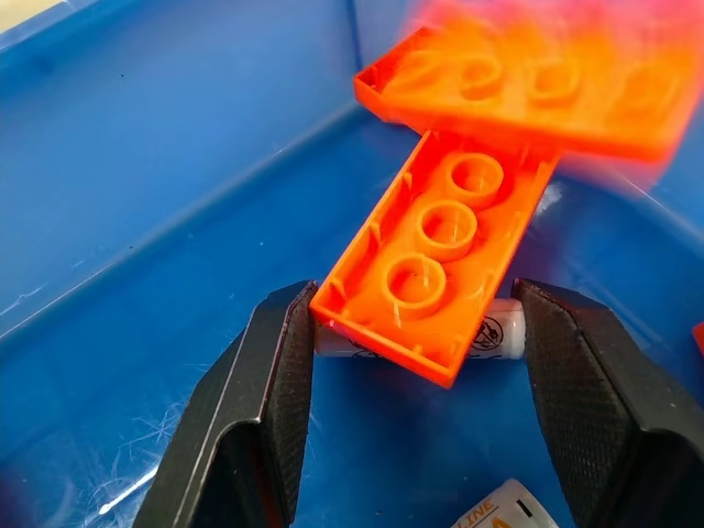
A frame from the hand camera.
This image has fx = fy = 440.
Could you estimate how far point (153, 224) is from the camera? (in centimeters) Answer: approx. 13.3 cm
Which is at less depth: point (569, 29) or point (26, 285)? Answer: point (569, 29)
How far apart are point (51, 451) and point (153, 224) in real space, point to point? (in centimeters) Answer: approx. 6.7 cm
